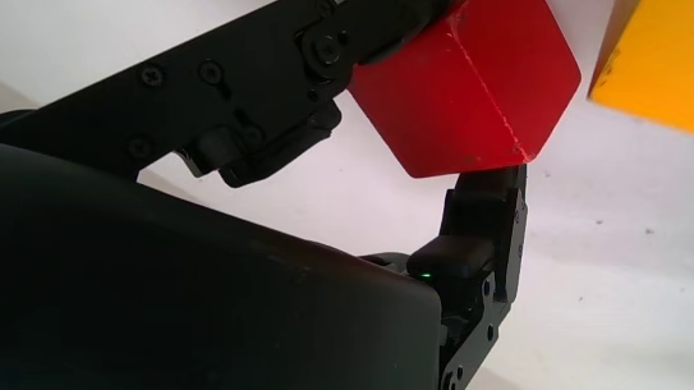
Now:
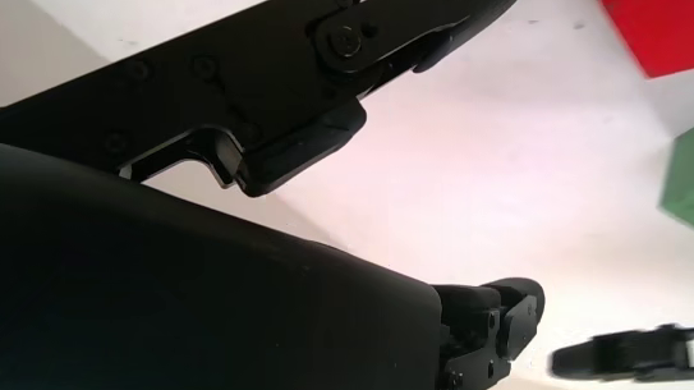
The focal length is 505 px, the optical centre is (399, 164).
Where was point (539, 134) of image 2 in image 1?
[611, 289]
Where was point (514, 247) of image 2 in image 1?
[587, 353]
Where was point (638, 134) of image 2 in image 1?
out of view
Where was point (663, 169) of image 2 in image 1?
out of view
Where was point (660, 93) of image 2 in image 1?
out of view
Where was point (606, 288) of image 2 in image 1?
out of view
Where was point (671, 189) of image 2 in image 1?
out of view
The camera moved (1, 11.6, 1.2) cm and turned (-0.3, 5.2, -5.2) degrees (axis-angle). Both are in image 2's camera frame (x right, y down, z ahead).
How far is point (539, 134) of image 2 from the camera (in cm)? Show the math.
In image 1: (611, 289)
Lens distortion: small
Corrected for the turn = (611, 289) rotated by (0.3, -5.2, 5.2) degrees = (547, 298)
Shift in y = 298 - 134 = 164 px
Pixels from centre = 298 - 164 = 134 px
Depth = (focal length × move down - pixels from centre × move ahead) / shift = (505 × 11.6 - 134 × 1.2) / 164 = (5858 - 160.8) / 164 = 5697.2 / 164 = 34.7 cm
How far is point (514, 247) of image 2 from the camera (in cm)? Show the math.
In image 1: (587, 353)
Lens distortion: small
Corrected for the turn = (587, 353) rotated by (0.3, -5.2, 5.2) degrees = (519, 359)
Shift in y = 359 - 247 = 112 px
Pixels from centre = 359 - 164 = 195 px
Depth = (focal length × move down - pixels from centre × move ahead) / shift = (505 × 11.6 - 195 × 1.2) / 112 = (5858 - 234) / 112 = 5624 / 112 = 50.2 cm
